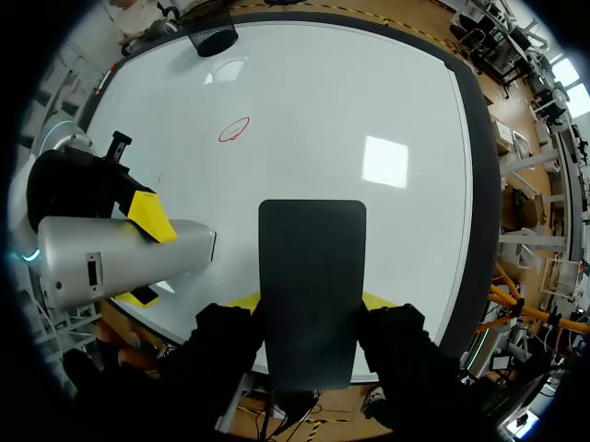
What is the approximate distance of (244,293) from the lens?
0.691 ft

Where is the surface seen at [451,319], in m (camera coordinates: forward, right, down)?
(0.209, 0.224, 0.150)

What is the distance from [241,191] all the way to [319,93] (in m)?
0.16

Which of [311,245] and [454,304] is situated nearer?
[311,245]

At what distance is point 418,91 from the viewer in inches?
8.42

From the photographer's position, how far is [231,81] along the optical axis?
0.21m

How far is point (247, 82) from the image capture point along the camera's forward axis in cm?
21.4

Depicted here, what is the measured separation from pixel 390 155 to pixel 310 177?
0.339ft

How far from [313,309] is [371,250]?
0.470 ft

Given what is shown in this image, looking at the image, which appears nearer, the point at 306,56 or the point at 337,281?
the point at 337,281

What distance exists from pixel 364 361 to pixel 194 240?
0.26m

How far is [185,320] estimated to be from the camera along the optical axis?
210 mm

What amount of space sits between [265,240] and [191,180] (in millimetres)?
190

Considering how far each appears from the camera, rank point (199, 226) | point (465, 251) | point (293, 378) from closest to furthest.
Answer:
point (293, 378) → point (199, 226) → point (465, 251)

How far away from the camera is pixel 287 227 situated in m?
0.09

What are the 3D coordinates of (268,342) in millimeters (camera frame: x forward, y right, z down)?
(86, -19, 63)

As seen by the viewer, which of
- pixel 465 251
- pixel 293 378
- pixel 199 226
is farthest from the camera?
pixel 465 251

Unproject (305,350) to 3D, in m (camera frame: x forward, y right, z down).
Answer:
(0.085, 0.000, 0.067)

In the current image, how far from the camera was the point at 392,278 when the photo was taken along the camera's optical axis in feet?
0.69

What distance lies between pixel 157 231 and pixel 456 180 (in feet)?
1.10

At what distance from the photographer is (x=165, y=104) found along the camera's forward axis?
0.704 feet

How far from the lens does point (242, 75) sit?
0.21 m

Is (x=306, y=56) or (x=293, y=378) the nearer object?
(x=293, y=378)
